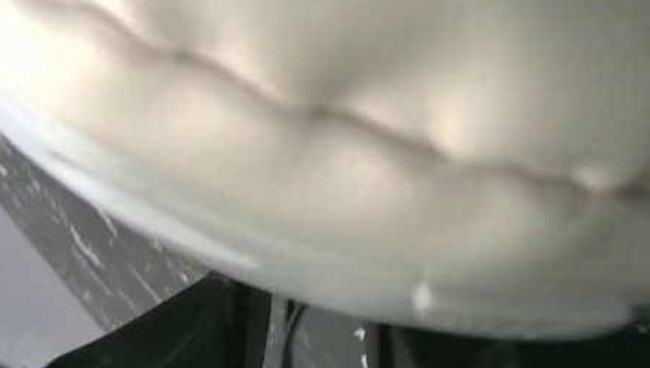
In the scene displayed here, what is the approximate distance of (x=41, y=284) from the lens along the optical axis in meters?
0.75

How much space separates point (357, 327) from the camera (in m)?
0.22

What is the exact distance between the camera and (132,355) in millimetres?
78

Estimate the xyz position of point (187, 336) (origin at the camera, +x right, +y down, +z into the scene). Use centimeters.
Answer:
(-1.8, 2.0, 8.5)

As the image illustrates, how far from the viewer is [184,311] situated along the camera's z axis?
0.314 feet

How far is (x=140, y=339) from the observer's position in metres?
0.09

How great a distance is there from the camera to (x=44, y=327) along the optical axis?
0.73m

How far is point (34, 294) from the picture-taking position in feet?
2.44

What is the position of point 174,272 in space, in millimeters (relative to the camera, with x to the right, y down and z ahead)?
(-83, 49, 357)

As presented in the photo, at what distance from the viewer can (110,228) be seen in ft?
1.33

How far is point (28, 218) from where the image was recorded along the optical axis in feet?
2.09

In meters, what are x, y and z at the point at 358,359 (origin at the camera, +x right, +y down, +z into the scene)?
(0.013, 0.066, 0.238)
